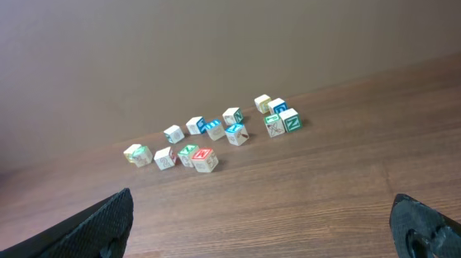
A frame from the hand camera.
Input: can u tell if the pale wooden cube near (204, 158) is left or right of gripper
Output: Confirmed: left.
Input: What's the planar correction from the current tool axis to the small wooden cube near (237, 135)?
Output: Move the gripper 4.8 cm to the left and 18.3 cm down.
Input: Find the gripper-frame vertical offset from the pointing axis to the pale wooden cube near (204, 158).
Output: In the gripper's frame, the vertical correction needed to align with the pale wooden cube near (204, 158) is 19.3 cm down.
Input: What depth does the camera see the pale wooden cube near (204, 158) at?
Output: It's about 45.3 cm away.
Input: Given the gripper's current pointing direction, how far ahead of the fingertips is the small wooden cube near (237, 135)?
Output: 36.5 cm forward.
